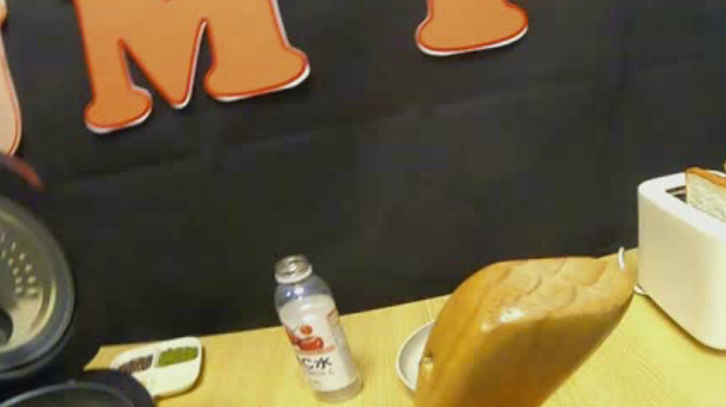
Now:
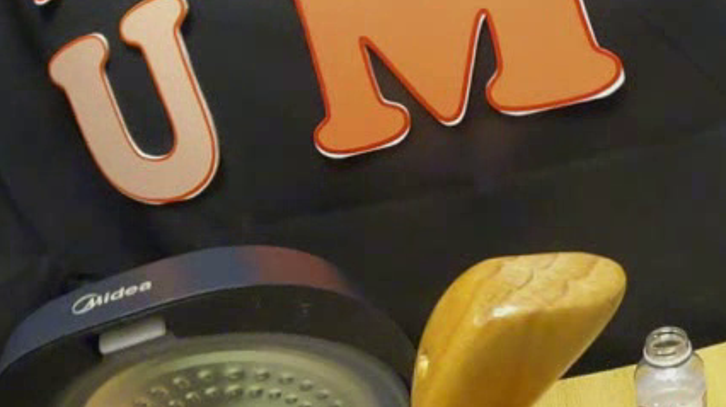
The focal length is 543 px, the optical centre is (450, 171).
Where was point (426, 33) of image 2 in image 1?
[164, 36]
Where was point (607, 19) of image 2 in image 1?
[299, 25]
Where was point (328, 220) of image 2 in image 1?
[95, 183]
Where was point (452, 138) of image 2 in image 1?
[181, 118]
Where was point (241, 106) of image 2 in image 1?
[37, 90]
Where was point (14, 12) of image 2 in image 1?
out of view
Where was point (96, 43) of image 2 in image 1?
out of view
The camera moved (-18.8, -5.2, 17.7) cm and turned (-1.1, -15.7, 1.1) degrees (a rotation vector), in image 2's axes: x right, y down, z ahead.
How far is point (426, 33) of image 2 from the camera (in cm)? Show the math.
Same point in image 1: (164, 36)
Lens distortion: too large to triangulate
Estimated depth ≈ 57.9 cm
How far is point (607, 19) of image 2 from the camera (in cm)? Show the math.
Same point in image 1: (299, 25)
Lens distortion: too large to triangulate
Estimated depth ≈ 54.5 cm
